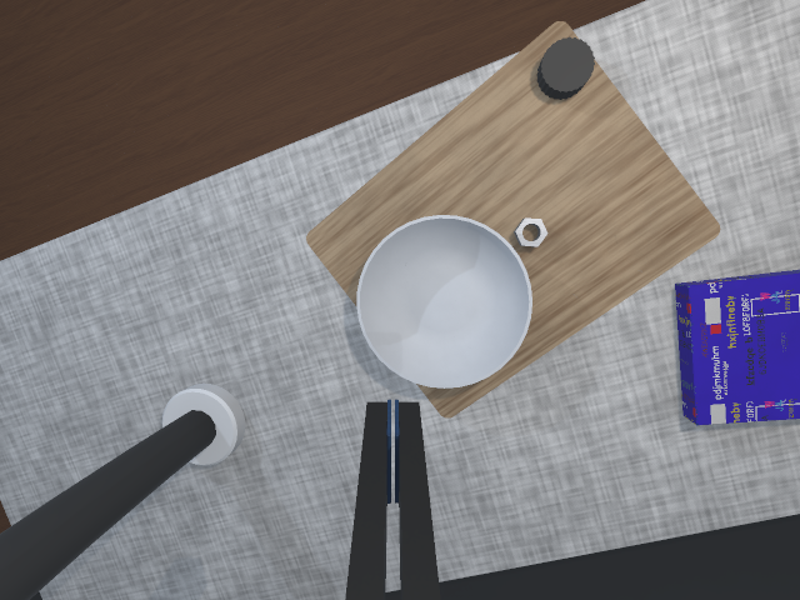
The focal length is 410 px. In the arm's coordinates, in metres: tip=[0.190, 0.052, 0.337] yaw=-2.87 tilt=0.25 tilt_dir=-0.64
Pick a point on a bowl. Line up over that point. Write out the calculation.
Bowl: at (444, 301)
Where the gripper would land: (439, 299)
Error right in the picture ≈ 0.005 m
Error up in the picture ≈ -0.002 m
Picture right, in the arm's axes = (cos(yaw), sin(yaw)) = (cos(-2.87), sin(-2.87)) = (-0.963, -0.268)
Picture up, in the arm's axes = (-sin(yaw), cos(yaw)) = (0.268, -0.963)
Move = error right × picture right + error up × picture up = 0.005 × (-0.963, -0.268) + (-0.002) × (0.268, -0.963) = (-0.005, 0.001) m
Target = tip + move = (0.190, 0.052) + (-0.005, 0.001) = (0.185, 0.053) m
Length of the move = √((-0.005)² + 0.001²) = 0.005 m
Lined up before moving (within 0.02 m)? 0.005 < 0.02, so yes
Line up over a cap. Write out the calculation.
Cap: at (565, 68)
Where the gripper would land: (439, 299)
Error right in the picture ≈ 0.108 m
Error up in the picture ≈ 0.206 m
Picture right, in the arm's axes = (cos(yaw), sin(yaw)) = (cos(-2.87), sin(-2.87)) = (-0.963, -0.268)
Picture up, in the arm's axes = (-sin(yaw), cos(yaw)) = (0.268, -0.963)
Move = error right × picture right + error up × picture up = 0.108 × (-0.963, -0.268) + 0.206 × (0.268, -0.963) = (-0.049, -0.227) m
Target = tip + move = (0.190, 0.052) + (-0.049, -0.227) = (0.141, -0.175) m
Length of the move = √((-0.049)² + (-0.227)²) = 0.232 m
Lined up before moving (within 0.02 m)? 0.232 ≥ 0.02, so no
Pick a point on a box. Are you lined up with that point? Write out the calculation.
Box: at (740, 348)
Where the gripper would land: (439, 299)
Error right in the picture ≈ 0.266 m
Error up in the picture ≈ -0.037 m
Picture right, in the arm's axes = (cos(yaw), sin(yaw)) = (cos(-2.87), sin(-2.87)) = (-0.963, -0.268)
Picture up, in the arm's axes = (-sin(yaw), cos(yaw)) = (0.268, -0.963)
Move = error right × picture right + error up × picture up = 0.266 × (-0.963, -0.268) + (-0.037) × (0.268, -0.963) = (-0.266, -0.036) m
Target = tip + move = (0.190, 0.052) + (-0.266, -0.036) = (-0.076, 0.016) m
Length of the move = √((-0.266)² + (-0.036)²) = 0.268 m
Lined up (within 0.02 m)? 0.268 ≥ 0.02, so no
